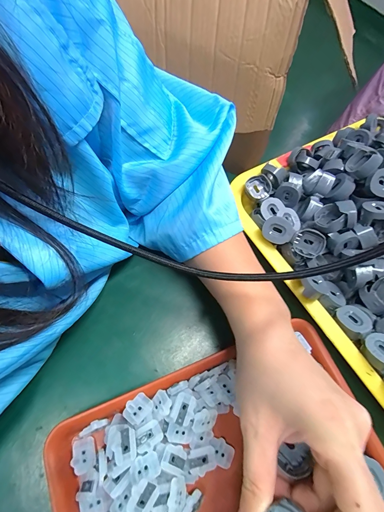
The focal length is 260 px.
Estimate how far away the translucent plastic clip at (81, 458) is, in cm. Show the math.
Edges: (81, 438), (82, 475)
Physical size ≈ 2.8 cm
Size in pixels = √((82 − 81)² + (475 − 438)²) = 37 px
Distance = focal length × physical size / size in pixels = 260 × 2.8 / 37 = 19.7 cm
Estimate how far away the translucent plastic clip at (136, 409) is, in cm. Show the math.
Edges: (125, 419), (151, 400)
Physical size ≈ 2.5 cm
Size in pixels = √((151 − 125)² + (419 − 400)²) = 32 px
Distance = focal length × physical size / size in pixels = 260 × 2.5 / 32 = 20.3 cm
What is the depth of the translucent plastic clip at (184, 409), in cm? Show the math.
Edges: (191, 394), (178, 425)
Physical size ≈ 2.6 cm
Size in pixels = √((191 − 178)² + (425 − 394)²) = 34 px
Distance = focal length × physical size / size in pixels = 260 × 2.6 / 34 = 19.9 cm
